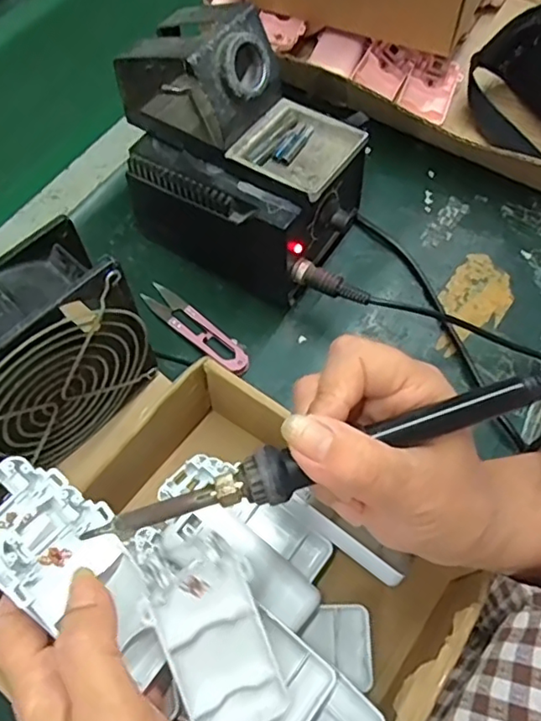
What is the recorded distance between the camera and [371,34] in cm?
55.1

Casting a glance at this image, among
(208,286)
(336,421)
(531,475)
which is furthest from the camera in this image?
(208,286)

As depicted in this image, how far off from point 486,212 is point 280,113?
212 millimetres

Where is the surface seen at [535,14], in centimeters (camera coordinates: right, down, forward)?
(22.2, -29.0, 49.7)

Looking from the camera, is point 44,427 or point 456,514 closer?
point 456,514

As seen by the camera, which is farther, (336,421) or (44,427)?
(44,427)

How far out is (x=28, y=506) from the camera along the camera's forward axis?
26.8 centimetres

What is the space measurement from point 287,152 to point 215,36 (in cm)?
8.2

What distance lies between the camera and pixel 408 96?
1.818ft

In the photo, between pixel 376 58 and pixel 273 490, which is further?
pixel 376 58

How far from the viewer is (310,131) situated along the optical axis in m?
0.408

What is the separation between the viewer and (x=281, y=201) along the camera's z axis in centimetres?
38.4

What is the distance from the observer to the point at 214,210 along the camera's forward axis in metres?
0.402

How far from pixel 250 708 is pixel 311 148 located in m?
0.334

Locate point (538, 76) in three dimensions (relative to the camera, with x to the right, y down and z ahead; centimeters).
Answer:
(23.2, -24.6, 51.4)

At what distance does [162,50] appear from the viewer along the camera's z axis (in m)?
0.358

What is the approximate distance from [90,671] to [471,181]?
19.04 inches

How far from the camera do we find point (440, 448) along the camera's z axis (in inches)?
9.51

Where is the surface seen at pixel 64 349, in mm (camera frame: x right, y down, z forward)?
(-96, -5, 273)

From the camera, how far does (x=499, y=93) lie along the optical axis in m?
0.568

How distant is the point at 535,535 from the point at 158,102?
38.3 centimetres

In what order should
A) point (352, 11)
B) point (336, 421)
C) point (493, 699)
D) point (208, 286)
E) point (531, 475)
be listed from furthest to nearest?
point (352, 11) → point (208, 286) → point (531, 475) → point (493, 699) → point (336, 421)

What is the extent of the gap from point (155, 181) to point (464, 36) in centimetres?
39.9
